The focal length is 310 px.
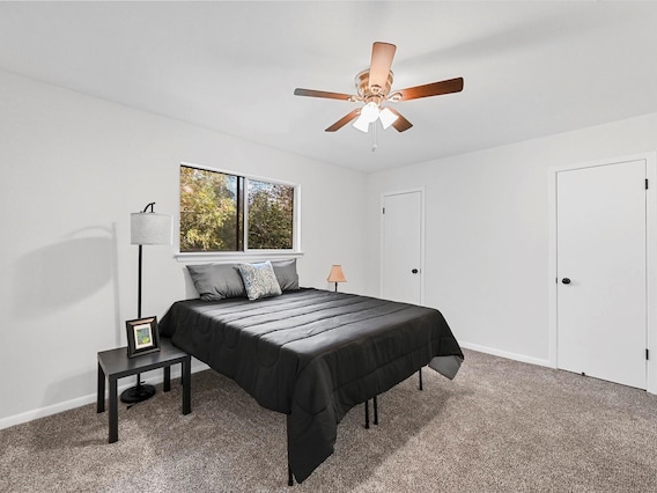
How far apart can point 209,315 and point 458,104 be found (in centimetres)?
270

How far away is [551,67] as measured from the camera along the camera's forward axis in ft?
7.12

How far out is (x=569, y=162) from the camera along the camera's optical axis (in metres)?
3.35

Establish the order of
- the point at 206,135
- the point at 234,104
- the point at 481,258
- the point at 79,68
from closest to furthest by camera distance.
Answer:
the point at 79,68
the point at 234,104
the point at 206,135
the point at 481,258

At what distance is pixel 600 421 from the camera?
238 cm

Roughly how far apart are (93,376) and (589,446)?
11.8 ft

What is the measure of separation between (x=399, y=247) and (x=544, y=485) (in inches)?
128

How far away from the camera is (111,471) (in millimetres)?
1666

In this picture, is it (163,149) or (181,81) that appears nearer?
(181,81)

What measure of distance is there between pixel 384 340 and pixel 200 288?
1.81 m

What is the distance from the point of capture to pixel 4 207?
6.70ft

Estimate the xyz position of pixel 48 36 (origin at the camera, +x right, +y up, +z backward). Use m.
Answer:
(-1.66, 1.24, -1.73)

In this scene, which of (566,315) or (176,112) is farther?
(566,315)

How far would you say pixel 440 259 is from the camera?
430 cm

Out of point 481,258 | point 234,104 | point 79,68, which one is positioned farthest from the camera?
point 481,258

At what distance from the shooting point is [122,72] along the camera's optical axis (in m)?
2.11

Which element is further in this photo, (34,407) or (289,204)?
(289,204)

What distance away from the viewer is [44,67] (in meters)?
2.02

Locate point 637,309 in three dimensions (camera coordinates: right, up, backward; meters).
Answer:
(2.84, -0.58, -3.00)

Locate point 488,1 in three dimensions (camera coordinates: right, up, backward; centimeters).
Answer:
(79, 121, -157)

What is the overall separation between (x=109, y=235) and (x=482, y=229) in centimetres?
401

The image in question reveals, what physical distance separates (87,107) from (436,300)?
4374 millimetres

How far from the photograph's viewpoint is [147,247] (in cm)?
273
